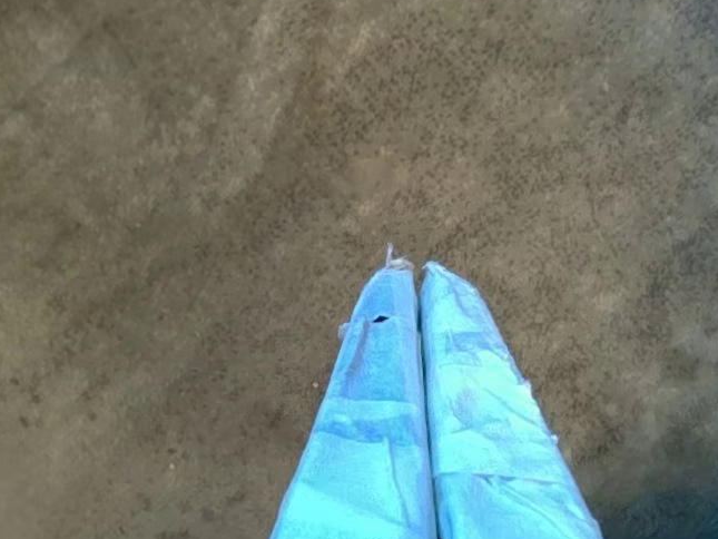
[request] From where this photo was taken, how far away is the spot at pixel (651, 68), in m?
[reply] 0.538 meters.
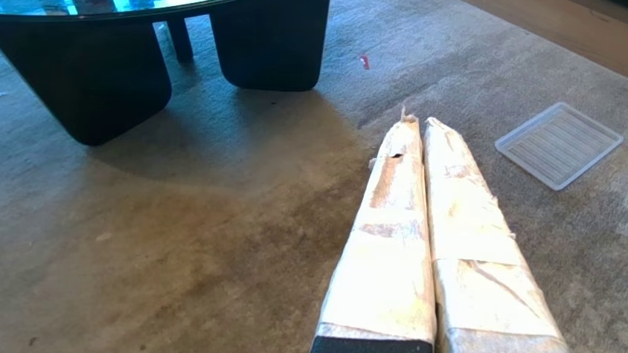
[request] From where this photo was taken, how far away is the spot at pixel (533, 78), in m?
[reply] 1.257 meters.
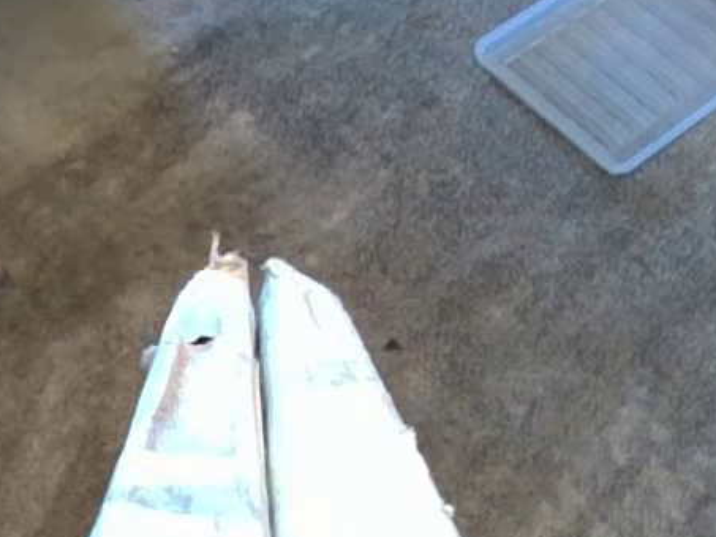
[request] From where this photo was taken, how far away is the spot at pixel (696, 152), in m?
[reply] 1.002 meters.
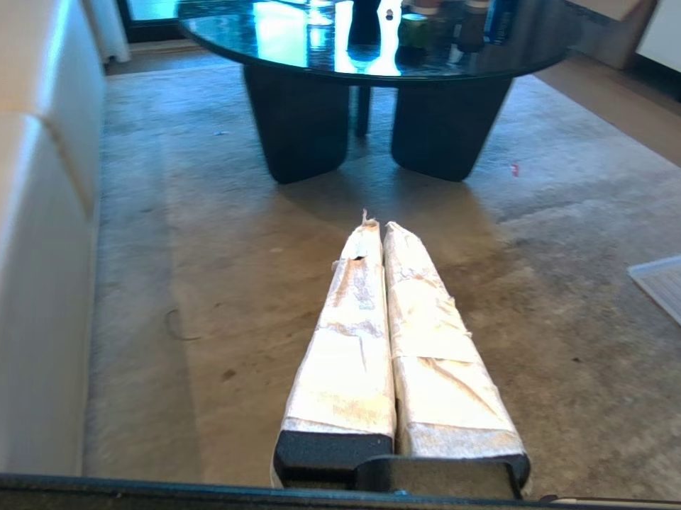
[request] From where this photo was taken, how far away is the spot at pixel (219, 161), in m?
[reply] 1.384 meters.
